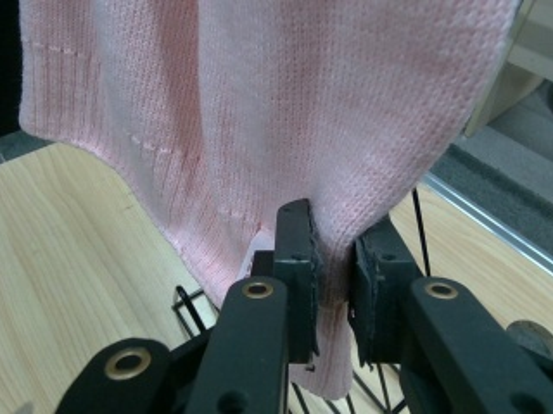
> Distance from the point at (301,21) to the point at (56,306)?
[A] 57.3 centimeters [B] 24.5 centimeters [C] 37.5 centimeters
C
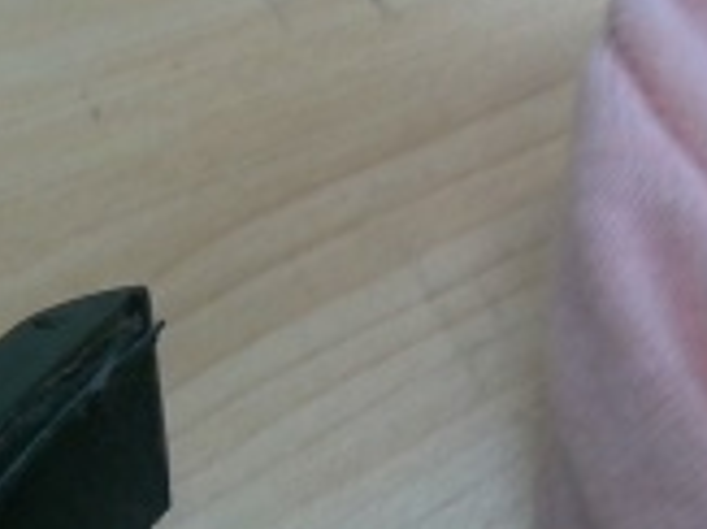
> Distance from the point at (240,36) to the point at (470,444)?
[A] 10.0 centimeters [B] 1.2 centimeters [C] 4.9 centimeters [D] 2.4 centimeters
A
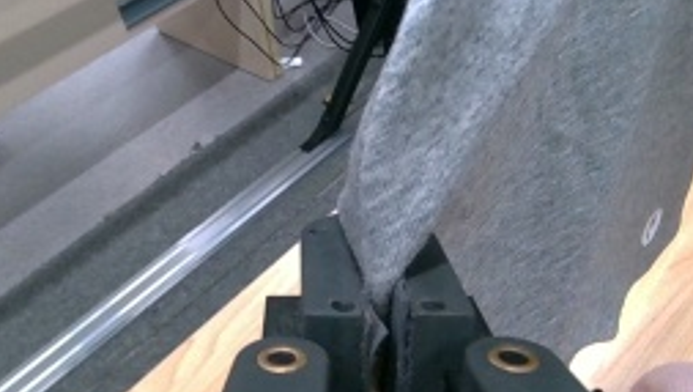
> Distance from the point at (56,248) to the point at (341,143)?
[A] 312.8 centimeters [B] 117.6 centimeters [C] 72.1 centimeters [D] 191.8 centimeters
C
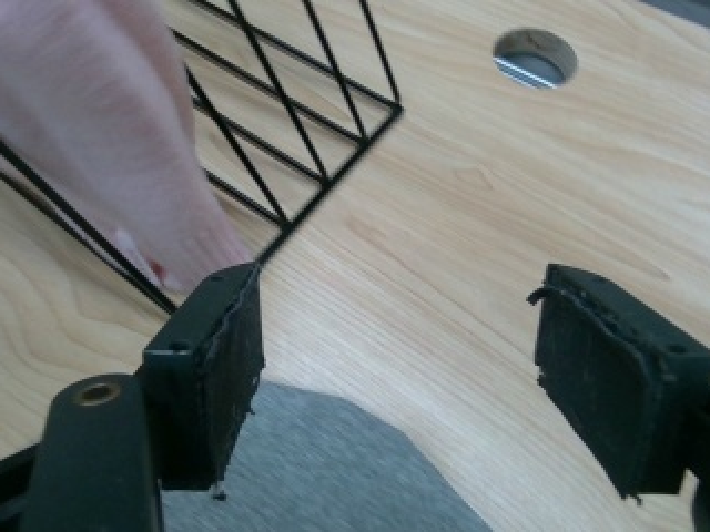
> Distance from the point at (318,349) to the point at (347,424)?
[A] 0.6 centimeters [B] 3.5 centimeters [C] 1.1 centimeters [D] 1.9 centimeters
B
